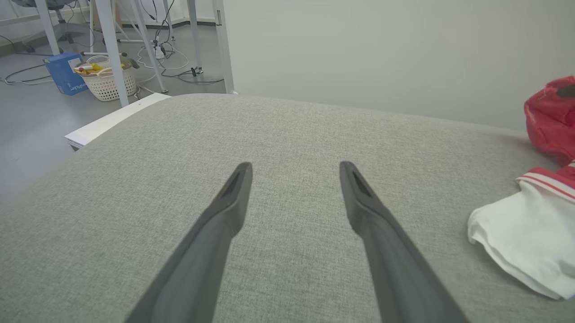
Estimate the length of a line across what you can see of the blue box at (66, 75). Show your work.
Physical span ≈ 21.3 cm
Edge pixels: (61, 54), (72, 94)
Apparent span = sqrt((72 - 61)^2 + (94 - 54)^2) = 41 px
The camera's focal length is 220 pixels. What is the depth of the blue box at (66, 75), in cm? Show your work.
Depth = focal length * physical span / apparent span = 220 * 21.3 / 41 = 114.3 cm
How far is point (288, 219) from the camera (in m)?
0.18
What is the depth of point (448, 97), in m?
0.51
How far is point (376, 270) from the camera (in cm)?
6.6
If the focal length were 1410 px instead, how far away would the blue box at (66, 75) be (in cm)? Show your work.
Depth = focal length * physical span / apparent span = 1410 * 21.3 / 41 = 732.5 cm
